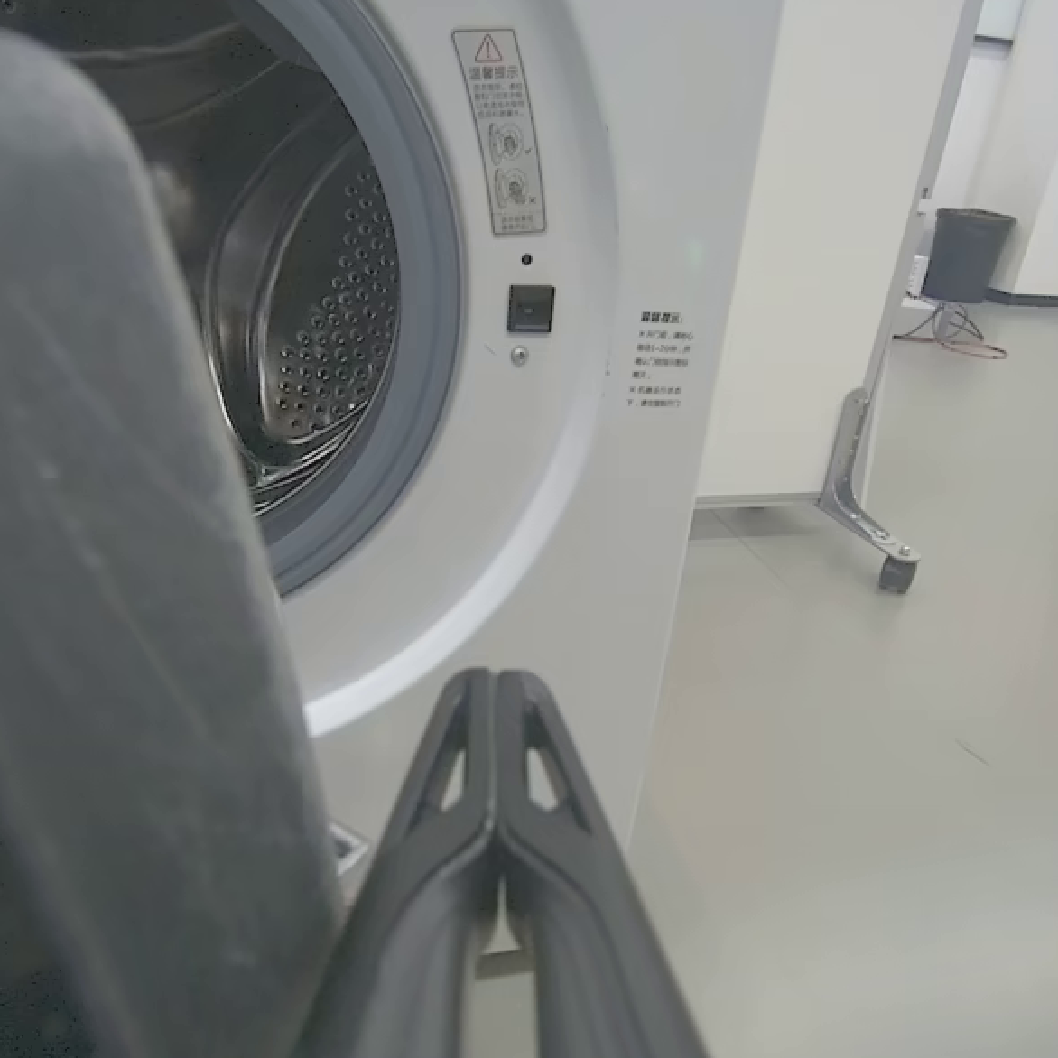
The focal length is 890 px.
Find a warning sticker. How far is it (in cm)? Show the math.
Pixel: (499, 125)
Edges: (483, 30), (526, 235)
Size in the image = √((526 − 483)² + (235 − 30)²) = 209 px
Actual size ≈ 8.5 cm
Distance from the camera = focal length × actual size / size in the image = 890 × 8.5 / 209 = 36.2 cm
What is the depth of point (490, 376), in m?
0.453
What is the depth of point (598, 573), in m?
0.496
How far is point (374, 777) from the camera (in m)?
0.517
